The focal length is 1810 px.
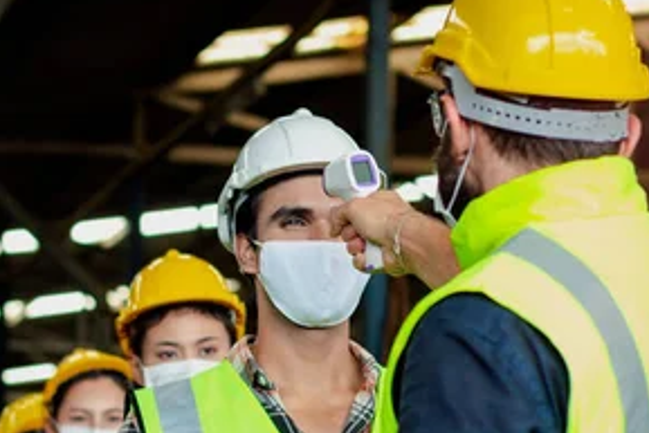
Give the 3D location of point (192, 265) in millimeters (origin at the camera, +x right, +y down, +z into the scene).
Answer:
(-344, 128, 4689)

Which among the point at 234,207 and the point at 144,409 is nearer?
the point at 144,409

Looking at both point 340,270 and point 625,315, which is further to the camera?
point 340,270

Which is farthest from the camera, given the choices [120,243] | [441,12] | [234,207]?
[120,243]

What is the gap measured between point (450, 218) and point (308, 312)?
1.04m

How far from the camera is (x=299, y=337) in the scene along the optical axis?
3223mm

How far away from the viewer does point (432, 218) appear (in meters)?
2.33

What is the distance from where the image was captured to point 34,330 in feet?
71.9

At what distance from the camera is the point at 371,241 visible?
2.41 metres

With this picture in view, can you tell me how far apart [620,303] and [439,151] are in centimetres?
32

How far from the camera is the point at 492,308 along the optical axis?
6.31 feet

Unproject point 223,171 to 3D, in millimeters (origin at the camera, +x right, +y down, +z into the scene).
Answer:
(-847, -377, 15171)

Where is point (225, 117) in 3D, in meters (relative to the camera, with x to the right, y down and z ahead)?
(-0.65, -0.65, 11.98)

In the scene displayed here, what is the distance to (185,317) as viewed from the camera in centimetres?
458

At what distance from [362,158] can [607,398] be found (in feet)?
2.50

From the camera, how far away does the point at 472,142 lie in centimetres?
213

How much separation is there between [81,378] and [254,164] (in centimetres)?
235

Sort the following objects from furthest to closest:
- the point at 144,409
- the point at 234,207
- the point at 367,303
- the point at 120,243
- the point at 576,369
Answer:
the point at 120,243 → the point at 367,303 → the point at 234,207 → the point at 144,409 → the point at 576,369

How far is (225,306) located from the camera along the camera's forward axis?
467cm

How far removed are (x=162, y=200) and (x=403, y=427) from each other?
1463 cm

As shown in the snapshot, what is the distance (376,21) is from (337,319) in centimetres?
567

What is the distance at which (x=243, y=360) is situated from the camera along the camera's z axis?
3176 millimetres

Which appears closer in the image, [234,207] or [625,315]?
[625,315]
